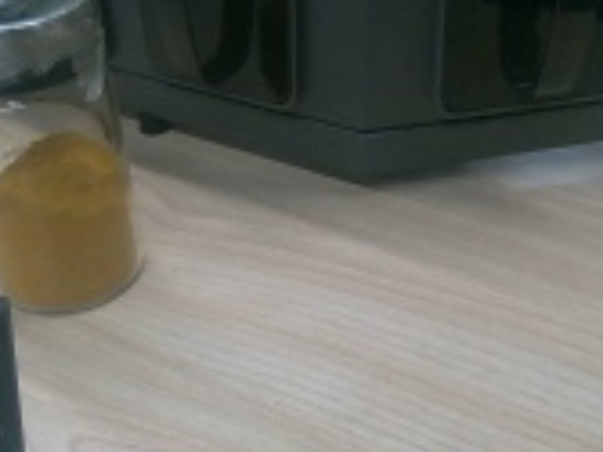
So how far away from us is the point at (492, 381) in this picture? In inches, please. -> About 10.1 inches.
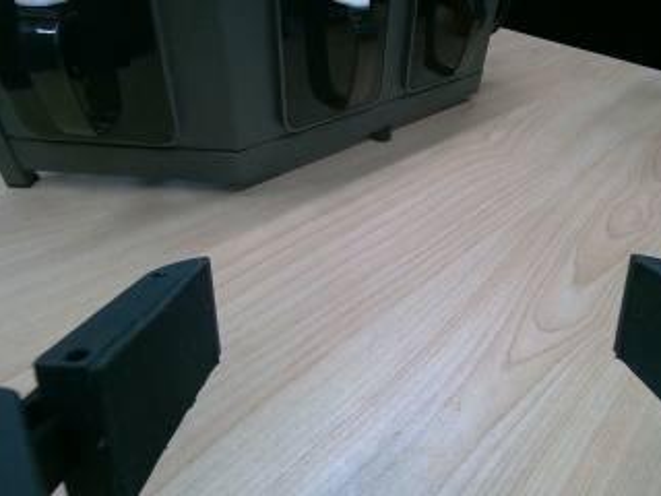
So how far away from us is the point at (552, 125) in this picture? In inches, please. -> About 15.0 inches.
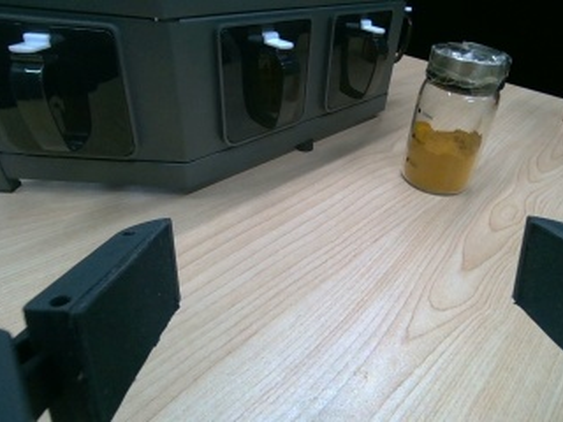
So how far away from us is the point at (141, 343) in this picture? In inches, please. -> About 3.1 inches.
